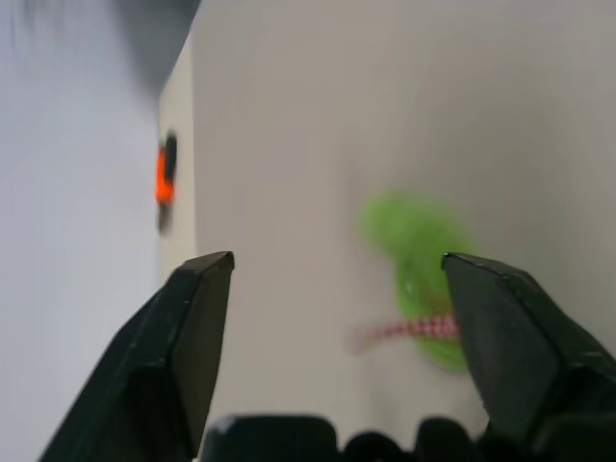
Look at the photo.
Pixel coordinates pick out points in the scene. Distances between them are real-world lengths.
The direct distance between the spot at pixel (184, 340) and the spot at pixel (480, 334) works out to 0.06 m.
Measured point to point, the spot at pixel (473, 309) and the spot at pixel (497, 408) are 0.02 m apart.
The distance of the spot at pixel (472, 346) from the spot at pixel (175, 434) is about 0.06 m.
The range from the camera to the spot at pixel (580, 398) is 0.06 m.
